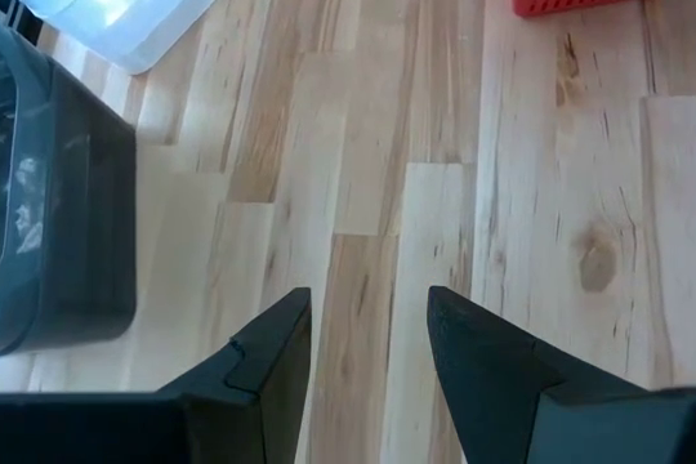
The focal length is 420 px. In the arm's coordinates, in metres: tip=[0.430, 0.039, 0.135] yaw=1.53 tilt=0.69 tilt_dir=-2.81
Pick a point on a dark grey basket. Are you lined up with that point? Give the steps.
Dark grey basket: at (12, 221)
Spot straight below the gripper: (426, 335)
Gap right in the image ≈ -0.201 m
Gap up in the image ≈ 0.055 m
Image right, in the arm's axes = (cos(yaw), sin(yaw)) = (cos(1.53), sin(1.53)) = (0.041, 0.999)
Image up, in the arm's axes = (-sin(yaw), cos(yaw)) = (-0.999, 0.041)
Move = gap right × image right + gap up × image up = -0.201 × (0.041, 0.999) + 0.055 × (-0.999, 0.041) = (-0.063, -0.199) m
New position = tip + move = (0.430, 0.039) + (-0.063, -0.199) = (0.367, -0.160) m
Length of the move = √((-0.063)² + (-0.199)²) = 0.209 m
Lined up (within 0.02 m)? 0.209 ≥ 0.02, so no
